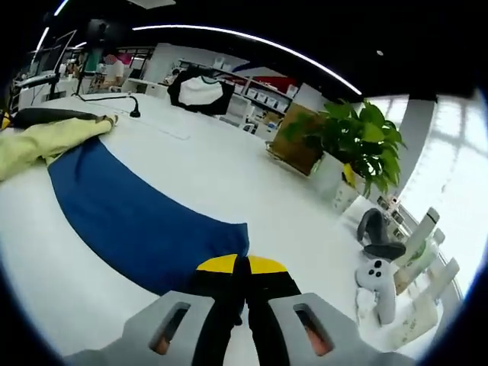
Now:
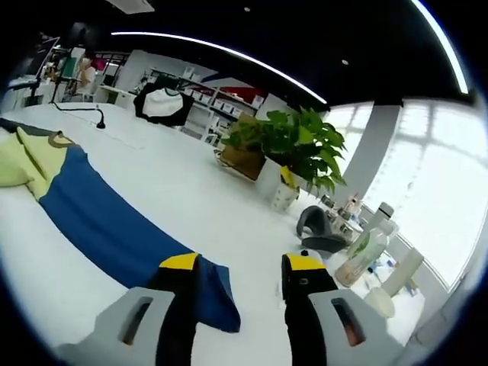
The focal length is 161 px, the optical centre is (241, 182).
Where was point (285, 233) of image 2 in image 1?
[346, 237]
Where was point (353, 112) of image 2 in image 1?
[388, 105]
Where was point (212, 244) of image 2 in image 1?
[296, 261]
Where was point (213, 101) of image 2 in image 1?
[246, 91]
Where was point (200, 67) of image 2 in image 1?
[231, 57]
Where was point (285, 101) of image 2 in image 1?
[320, 91]
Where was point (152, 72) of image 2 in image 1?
[180, 64]
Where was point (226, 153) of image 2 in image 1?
[278, 146]
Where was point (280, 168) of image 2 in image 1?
[342, 166]
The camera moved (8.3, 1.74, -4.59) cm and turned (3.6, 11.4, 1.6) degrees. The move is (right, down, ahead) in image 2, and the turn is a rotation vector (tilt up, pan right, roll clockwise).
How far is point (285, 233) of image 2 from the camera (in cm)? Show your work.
Match in image 1: (346, 237)
Lens distortion: too large to triangulate
Depth ≈ 38.2 cm
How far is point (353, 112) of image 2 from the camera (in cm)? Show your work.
Match in image 1: (388, 105)
Lens distortion: too large to triangulate
Depth ≈ 246.4 cm
